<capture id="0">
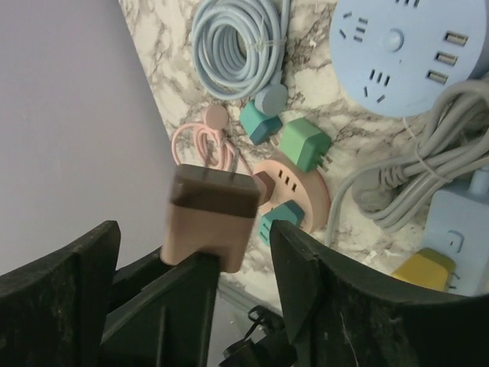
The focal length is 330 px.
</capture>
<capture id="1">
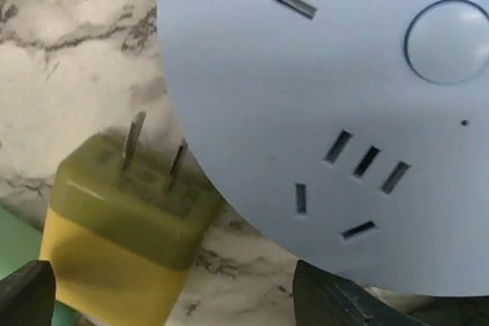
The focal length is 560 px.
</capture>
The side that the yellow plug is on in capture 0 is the right.
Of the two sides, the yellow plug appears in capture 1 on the left.
